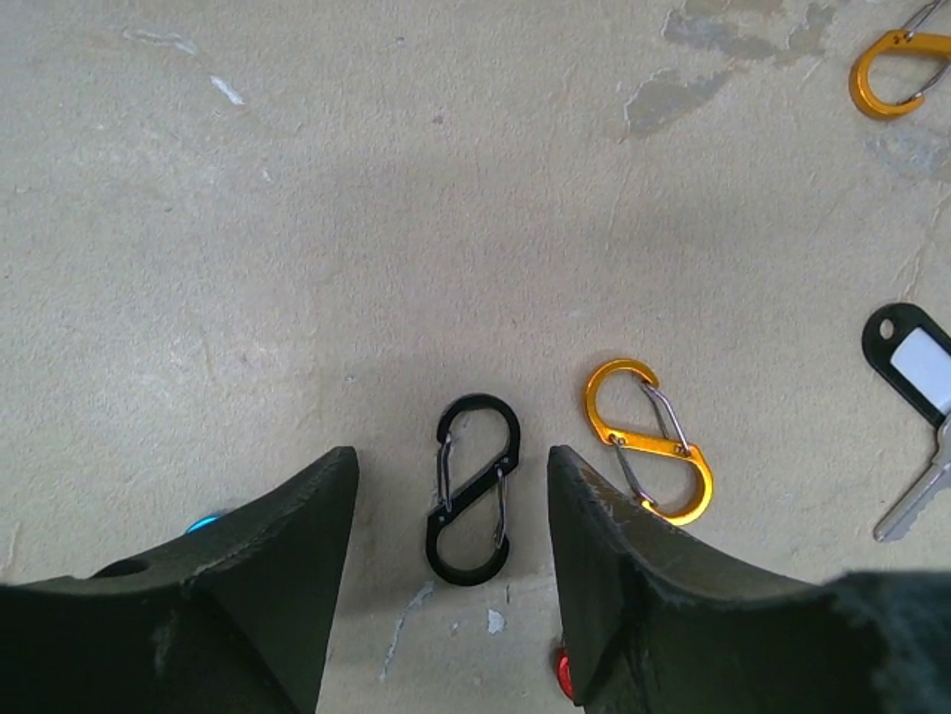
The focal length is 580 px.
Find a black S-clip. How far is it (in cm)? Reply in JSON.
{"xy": [476, 488], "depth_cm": 15.4}
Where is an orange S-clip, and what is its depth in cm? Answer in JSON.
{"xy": [650, 460], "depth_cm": 16.3}
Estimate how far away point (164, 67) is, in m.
0.143
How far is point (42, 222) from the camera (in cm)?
14.1
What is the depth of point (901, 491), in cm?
17.5
